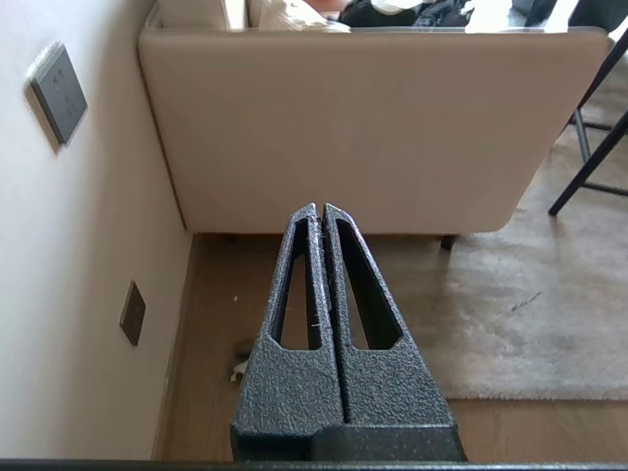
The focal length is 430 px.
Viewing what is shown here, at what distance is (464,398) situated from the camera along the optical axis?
1.03m

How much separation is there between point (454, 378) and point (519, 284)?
0.37 metres

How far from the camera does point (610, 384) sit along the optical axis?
107.0 centimetres

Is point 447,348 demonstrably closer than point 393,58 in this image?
No

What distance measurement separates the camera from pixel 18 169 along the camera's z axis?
0.39 m

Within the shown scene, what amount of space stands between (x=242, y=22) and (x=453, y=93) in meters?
0.45

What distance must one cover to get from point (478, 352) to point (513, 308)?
183 mm

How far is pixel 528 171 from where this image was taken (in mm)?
1003

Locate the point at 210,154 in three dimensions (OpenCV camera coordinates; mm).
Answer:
(-224, -173, 903)

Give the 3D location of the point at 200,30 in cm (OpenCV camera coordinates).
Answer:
(-19.9, -35.6, 73.4)

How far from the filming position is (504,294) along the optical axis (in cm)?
121.9

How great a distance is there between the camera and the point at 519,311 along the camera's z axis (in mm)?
1187

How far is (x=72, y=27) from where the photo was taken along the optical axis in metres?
0.50

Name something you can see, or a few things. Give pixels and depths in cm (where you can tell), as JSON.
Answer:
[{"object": "cloth", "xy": [237, 372]}, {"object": "floor strip", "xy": [218, 313], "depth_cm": 112.6}]

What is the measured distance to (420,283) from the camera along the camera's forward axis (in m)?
1.22

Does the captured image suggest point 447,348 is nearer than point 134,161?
No

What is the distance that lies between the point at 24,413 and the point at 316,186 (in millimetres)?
725

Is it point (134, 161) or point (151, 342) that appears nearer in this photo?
point (134, 161)
